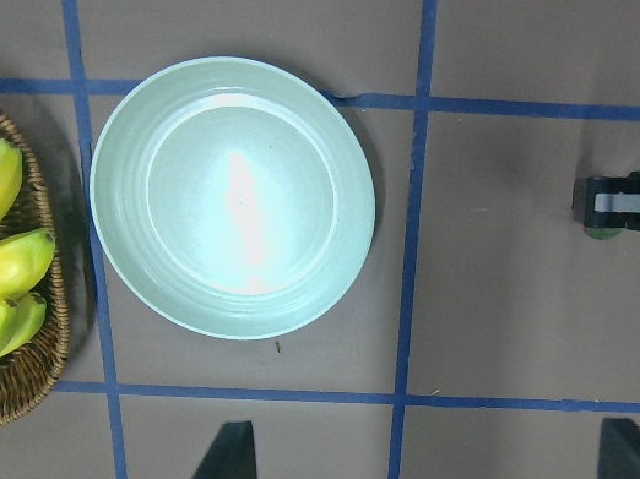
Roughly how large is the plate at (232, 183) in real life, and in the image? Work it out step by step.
Real size: about 19.4 cm
Edges: (91, 198), (373, 198)
Size in the image = 373 - 91 = 282 px
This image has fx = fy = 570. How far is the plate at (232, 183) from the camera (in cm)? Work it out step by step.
Distance = focal length * real size / size in the image = 570 * 19.4 / 282 = 39.2 cm
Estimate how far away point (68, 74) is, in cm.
39.2
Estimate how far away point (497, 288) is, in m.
0.450
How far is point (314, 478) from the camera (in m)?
0.507
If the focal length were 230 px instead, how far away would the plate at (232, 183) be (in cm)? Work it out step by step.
Distance = focal length * real size / size in the image = 230 * 19.4 / 282 = 15.8 cm
